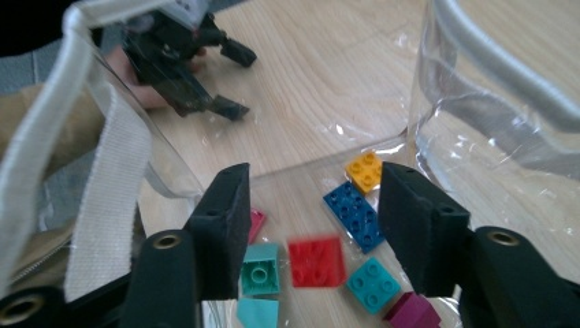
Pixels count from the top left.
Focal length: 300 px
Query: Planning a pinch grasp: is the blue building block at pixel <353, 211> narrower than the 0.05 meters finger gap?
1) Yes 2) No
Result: 1
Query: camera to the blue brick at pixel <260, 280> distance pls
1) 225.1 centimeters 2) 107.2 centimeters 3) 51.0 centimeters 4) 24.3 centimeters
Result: 4
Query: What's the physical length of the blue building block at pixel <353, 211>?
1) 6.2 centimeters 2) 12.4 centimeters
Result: 1
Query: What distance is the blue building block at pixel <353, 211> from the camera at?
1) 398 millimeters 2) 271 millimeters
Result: 2
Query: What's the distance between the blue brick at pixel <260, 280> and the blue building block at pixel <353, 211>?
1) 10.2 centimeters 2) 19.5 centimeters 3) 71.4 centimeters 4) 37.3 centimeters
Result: 1
